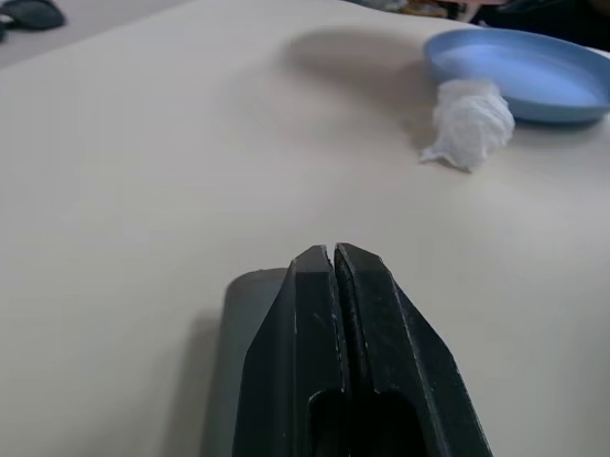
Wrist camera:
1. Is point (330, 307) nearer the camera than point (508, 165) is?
Yes
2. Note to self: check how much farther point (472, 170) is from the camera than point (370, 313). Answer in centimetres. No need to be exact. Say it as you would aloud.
Twenty-four centimetres
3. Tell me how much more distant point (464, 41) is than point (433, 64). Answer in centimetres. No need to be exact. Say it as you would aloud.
Nine centimetres
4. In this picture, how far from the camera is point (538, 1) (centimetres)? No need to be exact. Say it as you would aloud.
Thirty-one centimetres
